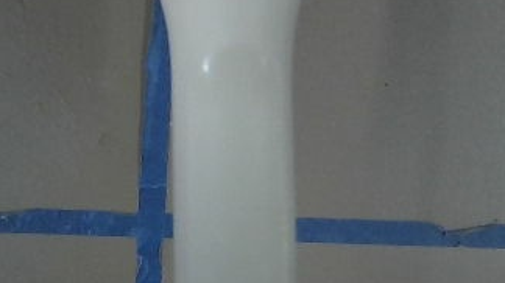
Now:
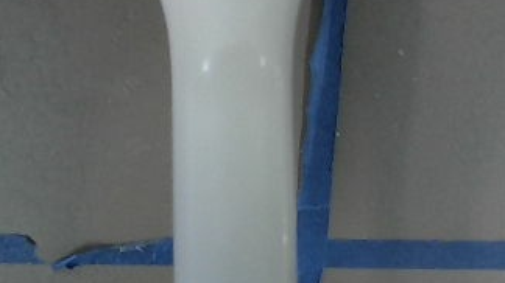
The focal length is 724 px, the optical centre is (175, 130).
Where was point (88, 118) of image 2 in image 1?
out of view
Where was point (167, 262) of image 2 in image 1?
[30, 230]
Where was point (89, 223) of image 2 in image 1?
out of view
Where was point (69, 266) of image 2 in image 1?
out of view
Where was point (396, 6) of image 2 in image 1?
hidden
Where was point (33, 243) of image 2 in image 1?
out of view
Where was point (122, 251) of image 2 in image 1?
out of view
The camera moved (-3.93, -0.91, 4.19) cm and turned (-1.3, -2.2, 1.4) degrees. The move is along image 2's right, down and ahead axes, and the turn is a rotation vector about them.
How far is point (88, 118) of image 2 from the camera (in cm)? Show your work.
Match in image 1: out of view, so can't triangulate
Estimated depth ≈ 20.7 cm
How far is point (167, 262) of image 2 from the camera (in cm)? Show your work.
Match in image 1: (30, 230)
Lens distortion: small
With the camera's turn undone = (30, 230) rotated by (1.3, 2.2, -1.4) degrees = (61, 216)
Parallax in x = 61 - 167 = -106 px
Pixels from centre = 61 - 175 = -114 px
Depth = (focal length · move right - pixels from centre · move ahead) / parallax = (724 · (-3.93) - (-114) · 4.19) / (-106) = (-2845.32 - (-477.66)) / (-106) = -2367.66 / (-106) = 22.3 cm
